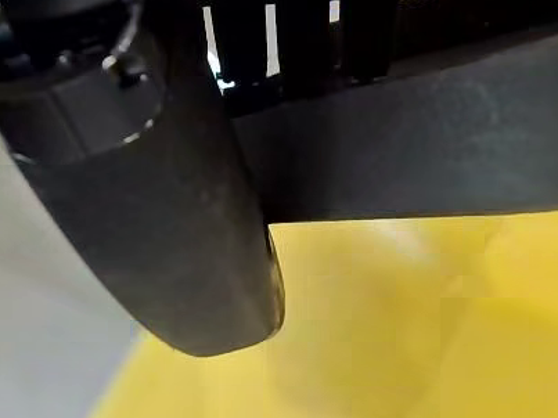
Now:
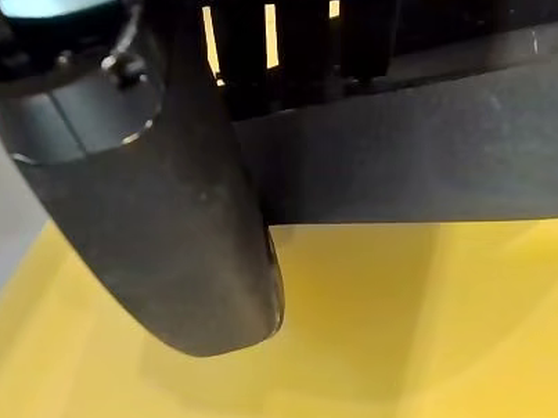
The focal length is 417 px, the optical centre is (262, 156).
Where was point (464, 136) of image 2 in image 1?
moved
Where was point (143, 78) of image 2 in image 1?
on the gripper
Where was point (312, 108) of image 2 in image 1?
on the gripper
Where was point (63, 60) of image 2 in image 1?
on the gripper
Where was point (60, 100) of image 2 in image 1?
on the gripper
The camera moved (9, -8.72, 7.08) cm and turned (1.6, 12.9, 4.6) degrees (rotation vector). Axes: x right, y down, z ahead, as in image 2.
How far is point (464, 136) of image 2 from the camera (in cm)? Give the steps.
Same point in image 1: it moved, so can't triangulate
Depth ≈ 7.5 cm
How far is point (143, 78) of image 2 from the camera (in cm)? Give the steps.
Same point in image 1: it moves with the camera, so can't triangulate
Depth ≈ 5.5 cm
